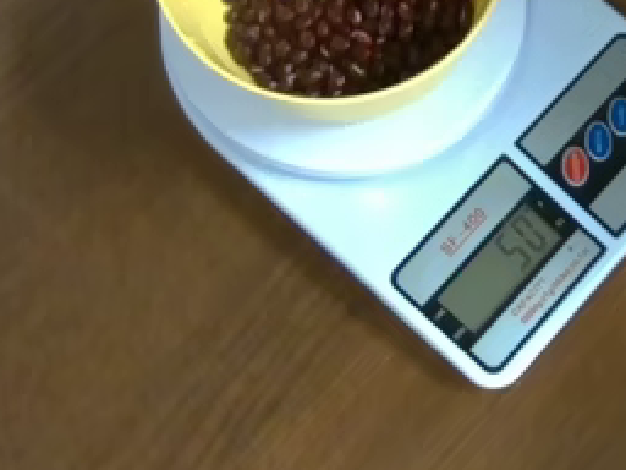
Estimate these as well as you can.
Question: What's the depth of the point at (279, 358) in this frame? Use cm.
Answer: roughly 32.6cm

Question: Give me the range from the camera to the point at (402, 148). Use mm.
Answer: roughly 303mm

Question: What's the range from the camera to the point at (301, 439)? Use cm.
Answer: roughly 31.6cm

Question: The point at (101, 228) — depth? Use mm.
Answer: roughly 354mm

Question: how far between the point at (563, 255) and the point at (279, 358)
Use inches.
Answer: roughly 4.7in

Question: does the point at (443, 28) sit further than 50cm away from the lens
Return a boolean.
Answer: false

